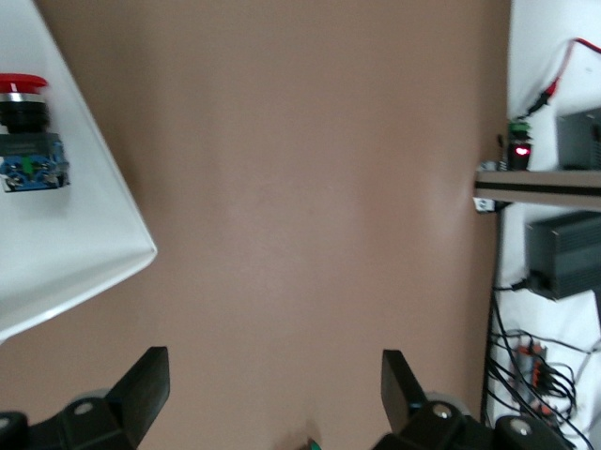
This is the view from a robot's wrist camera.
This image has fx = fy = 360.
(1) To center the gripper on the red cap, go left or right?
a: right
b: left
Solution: b: left
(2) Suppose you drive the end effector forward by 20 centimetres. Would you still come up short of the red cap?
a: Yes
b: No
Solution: b: No
